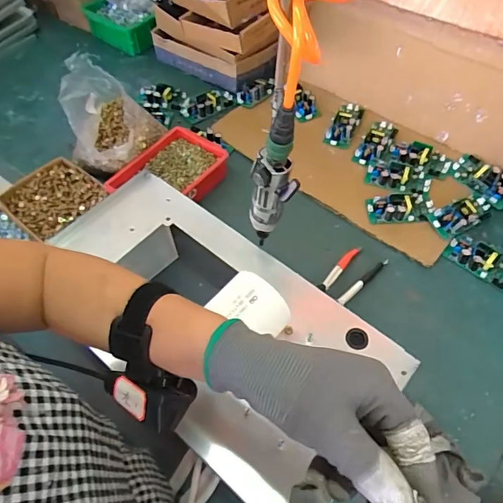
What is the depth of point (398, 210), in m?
0.74
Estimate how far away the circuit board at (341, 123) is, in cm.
87.7
